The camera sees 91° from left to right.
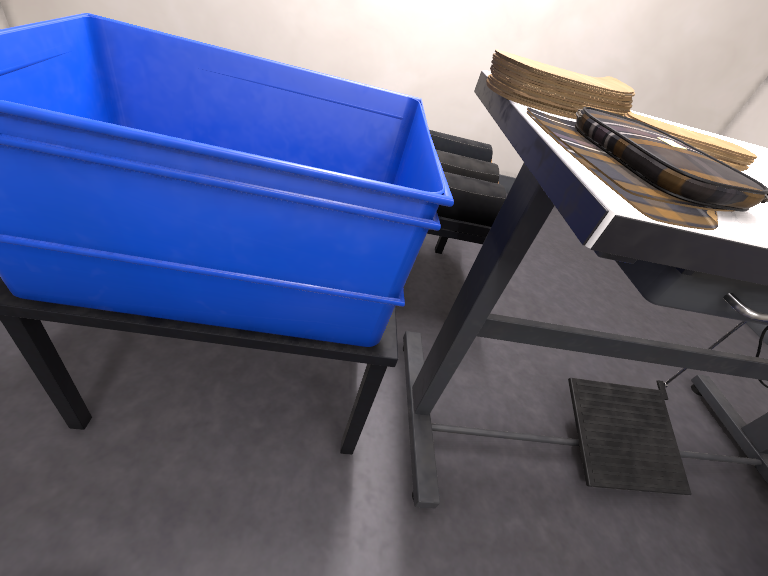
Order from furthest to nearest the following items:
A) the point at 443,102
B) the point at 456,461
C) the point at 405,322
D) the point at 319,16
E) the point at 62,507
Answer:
the point at 443,102
the point at 319,16
the point at 405,322
the point at 456,461
the point at 62,507

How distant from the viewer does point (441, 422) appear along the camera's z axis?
39.27 inches

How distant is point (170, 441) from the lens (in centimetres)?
80.9

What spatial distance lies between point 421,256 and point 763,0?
1912 mm

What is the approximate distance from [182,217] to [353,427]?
54.3 cm

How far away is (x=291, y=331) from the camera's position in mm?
594

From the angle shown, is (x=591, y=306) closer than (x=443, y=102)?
Yes

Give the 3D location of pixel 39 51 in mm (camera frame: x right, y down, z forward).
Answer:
(-495, -340, 539)

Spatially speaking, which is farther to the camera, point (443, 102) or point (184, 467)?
point (443, 102)

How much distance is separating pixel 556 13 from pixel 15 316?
2154mm

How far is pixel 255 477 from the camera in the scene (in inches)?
31.32

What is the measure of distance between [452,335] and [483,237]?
39.1 centimetres

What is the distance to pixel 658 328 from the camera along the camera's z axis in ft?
5.13

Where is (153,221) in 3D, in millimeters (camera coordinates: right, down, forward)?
(-277, -80, 450)

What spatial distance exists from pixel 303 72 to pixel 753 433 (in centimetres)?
157.1

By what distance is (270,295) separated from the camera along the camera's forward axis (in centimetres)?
53.8

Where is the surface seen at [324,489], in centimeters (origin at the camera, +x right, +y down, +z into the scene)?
(-12.9, 43.5, 81.0)

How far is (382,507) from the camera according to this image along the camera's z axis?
0.81 metres

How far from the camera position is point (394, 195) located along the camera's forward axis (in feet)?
1.40

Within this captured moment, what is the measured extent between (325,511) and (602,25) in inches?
87.25

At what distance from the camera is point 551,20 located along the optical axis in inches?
66.95

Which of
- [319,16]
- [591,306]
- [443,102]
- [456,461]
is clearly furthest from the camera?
[443,102]

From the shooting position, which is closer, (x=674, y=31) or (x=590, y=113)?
(x=590, y=113)
